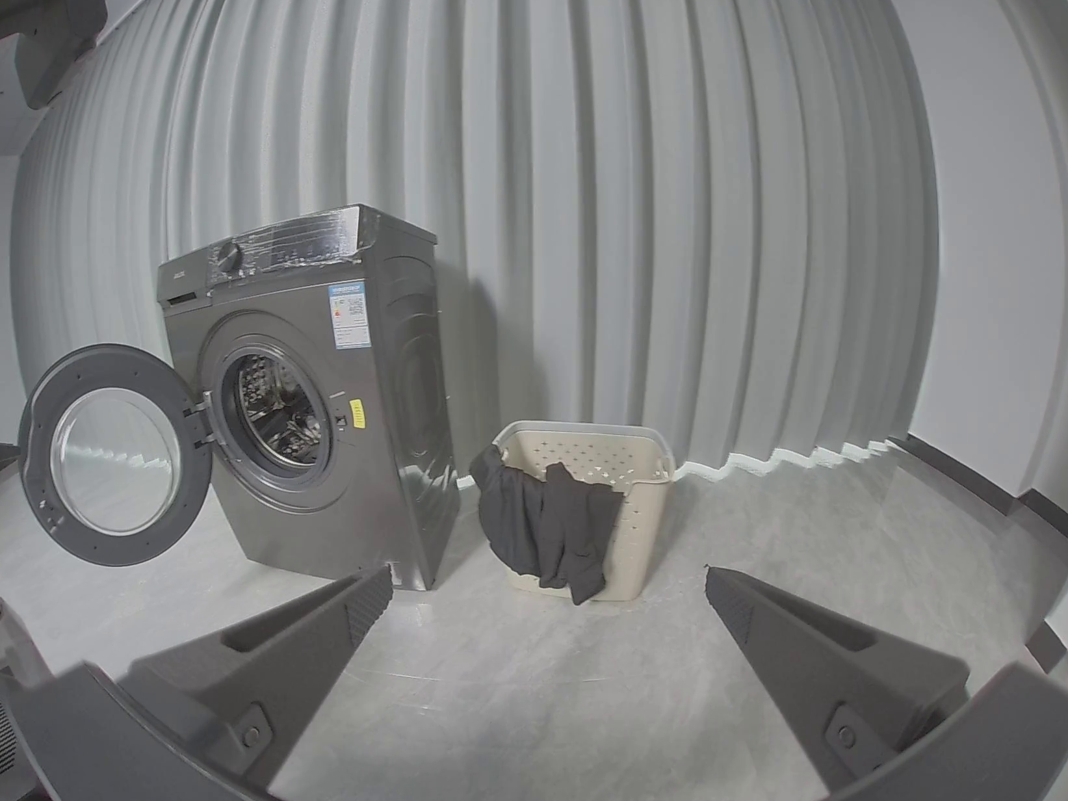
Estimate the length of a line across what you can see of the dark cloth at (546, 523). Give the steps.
True size ≈ 26.8 cm
Edge pixels: (480, 492), (606, 551)
Size in the image = sqrt((606 - 480)^2 + (551 - 492)^2) = 139 px
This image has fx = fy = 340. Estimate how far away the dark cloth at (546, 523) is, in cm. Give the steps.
Distance from the camera = focal length * true size / size in the image = 340 * 26.8 / 139 = 65.6 cm
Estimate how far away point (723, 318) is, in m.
1.075
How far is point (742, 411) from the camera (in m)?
1.203
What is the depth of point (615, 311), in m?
1.062
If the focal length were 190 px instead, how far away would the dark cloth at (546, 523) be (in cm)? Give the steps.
Distance from the camera = focal length * true size / size in the image = 190 * 26.8 / 139 = 36.6 cm
